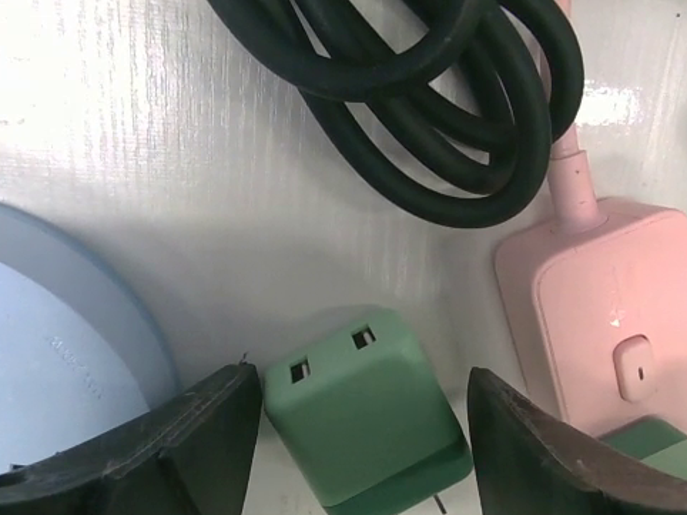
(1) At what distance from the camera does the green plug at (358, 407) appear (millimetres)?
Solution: 131
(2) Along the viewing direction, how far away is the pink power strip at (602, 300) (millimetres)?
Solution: 132
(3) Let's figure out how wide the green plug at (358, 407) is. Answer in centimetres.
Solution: 3.8
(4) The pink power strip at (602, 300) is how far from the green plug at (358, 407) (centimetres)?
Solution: 6.3
